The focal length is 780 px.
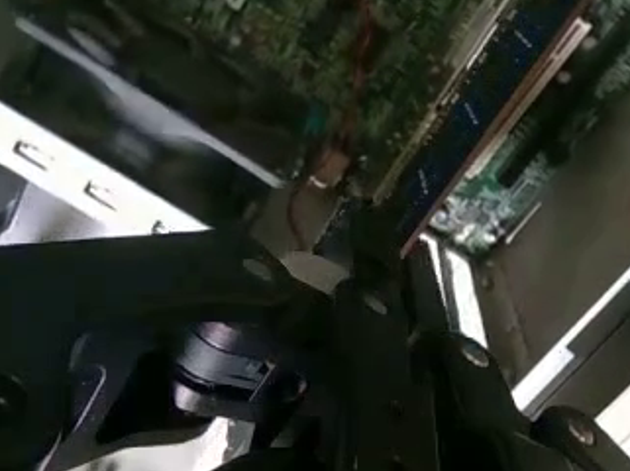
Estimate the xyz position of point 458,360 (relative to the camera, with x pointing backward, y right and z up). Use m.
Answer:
(-0.117, 0.022, -0.019)

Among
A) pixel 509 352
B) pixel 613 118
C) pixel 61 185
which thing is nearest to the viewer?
pixel 61 185

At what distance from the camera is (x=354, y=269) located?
0.436 ft

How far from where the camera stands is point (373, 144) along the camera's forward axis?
383 mm

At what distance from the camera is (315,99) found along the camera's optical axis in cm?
37.7

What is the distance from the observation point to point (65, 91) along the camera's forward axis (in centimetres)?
23.8

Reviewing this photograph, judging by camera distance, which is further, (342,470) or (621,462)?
(621,462)

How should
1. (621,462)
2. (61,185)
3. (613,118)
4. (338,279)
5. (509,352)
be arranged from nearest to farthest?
(621,462) < (338,279) < (61,185) < (509,352) < (613,118)

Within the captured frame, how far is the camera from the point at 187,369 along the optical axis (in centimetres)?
10.3

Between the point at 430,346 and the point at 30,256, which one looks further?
the point at 430,346

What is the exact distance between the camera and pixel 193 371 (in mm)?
103

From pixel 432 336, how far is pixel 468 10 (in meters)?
0.264

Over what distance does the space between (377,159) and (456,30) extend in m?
0.071

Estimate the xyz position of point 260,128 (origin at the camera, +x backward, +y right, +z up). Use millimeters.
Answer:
(-274, -19, 37)

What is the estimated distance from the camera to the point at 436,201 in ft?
0.491

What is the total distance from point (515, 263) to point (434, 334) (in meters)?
0.244

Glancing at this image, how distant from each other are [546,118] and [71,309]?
320mm

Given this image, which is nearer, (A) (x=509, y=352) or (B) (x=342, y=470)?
(B) (x=342, y=470)

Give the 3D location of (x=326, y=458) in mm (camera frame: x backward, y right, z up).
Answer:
(-87, 1, -26)

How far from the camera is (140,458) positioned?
1.592 ft

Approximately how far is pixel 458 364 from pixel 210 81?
0.633 ft

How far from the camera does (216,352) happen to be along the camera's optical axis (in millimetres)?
102

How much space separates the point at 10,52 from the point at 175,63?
0.176ft
